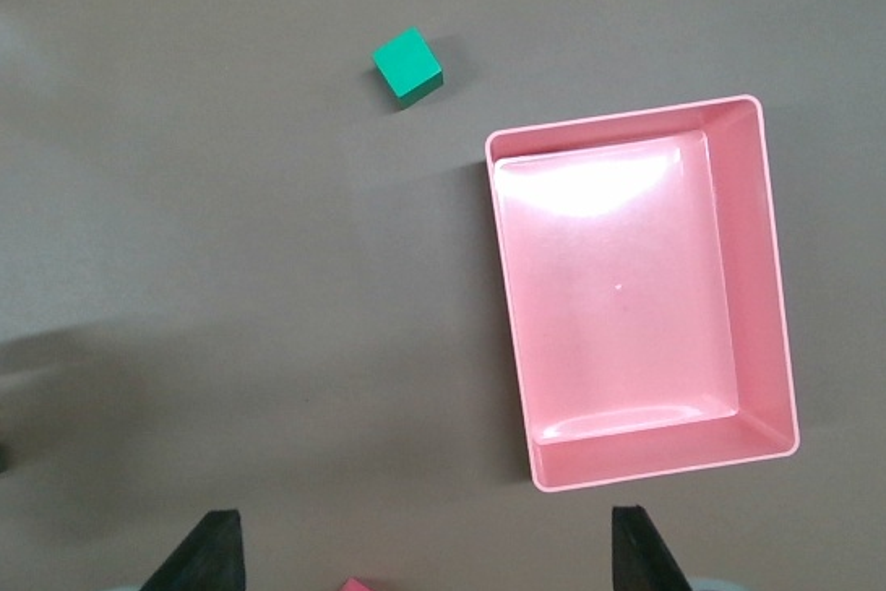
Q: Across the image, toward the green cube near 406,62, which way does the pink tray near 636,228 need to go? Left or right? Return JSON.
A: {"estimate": "left"}
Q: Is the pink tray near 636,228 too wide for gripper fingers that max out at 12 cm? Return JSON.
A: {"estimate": true}
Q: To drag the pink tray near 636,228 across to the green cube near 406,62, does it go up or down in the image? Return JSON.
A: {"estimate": "up"}
